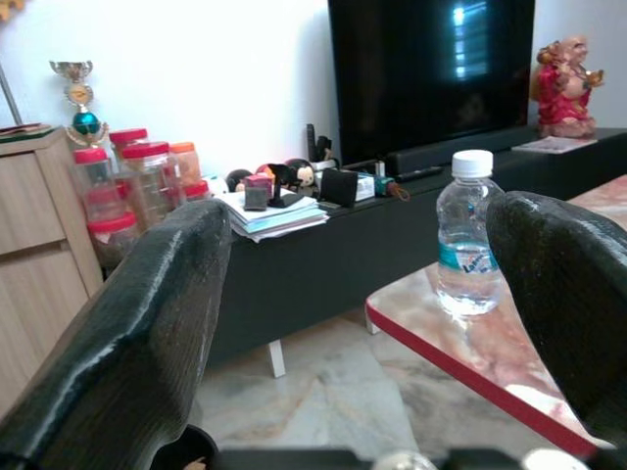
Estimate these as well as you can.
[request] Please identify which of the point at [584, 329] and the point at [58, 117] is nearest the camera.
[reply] the point at [584, 329]
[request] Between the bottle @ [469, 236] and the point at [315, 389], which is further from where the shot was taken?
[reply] the point at [315, 389]
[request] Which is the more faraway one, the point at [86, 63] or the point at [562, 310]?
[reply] the point at [86, 63]
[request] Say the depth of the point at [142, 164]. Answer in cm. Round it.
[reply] about 93 centimeters
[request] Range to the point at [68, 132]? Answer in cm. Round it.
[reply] about 108 centimeters
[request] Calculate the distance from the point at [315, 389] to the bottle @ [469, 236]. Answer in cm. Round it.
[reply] about 106 centimeters
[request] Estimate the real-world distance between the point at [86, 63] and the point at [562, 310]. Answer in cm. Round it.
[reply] about 124 centimeters
